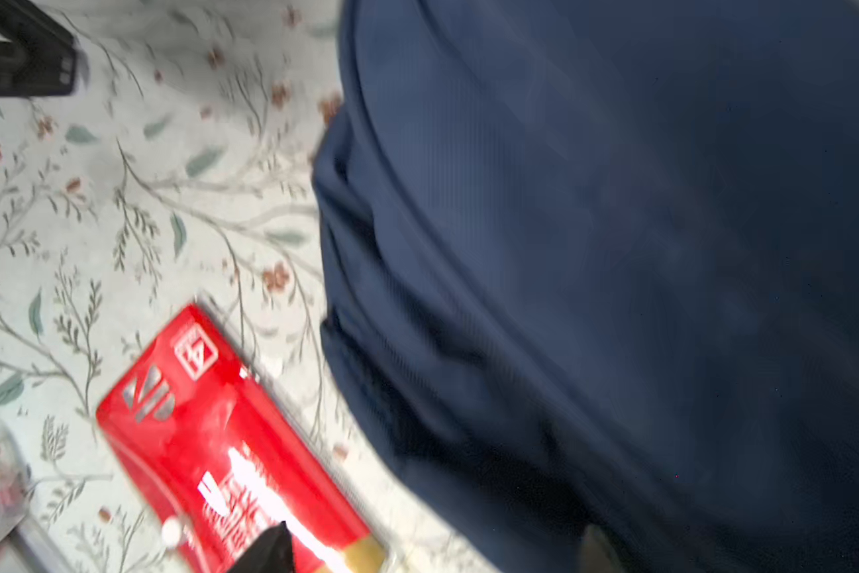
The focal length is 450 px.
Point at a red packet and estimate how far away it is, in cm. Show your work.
Pixel: (225, 471)
Opposite edges: (181, 531), (302, 441)
Size in pixels = √((302 − 181)² + (531 − 441)²) = 151 px
True size ≈ 7.1 cm
Depth = focal length × true size ÷ size in pixels = 450 × 7.1 ÷ 151 = 21.2 cm
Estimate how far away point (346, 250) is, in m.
0.153
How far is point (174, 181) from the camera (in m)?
0.269
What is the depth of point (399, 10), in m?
0.114
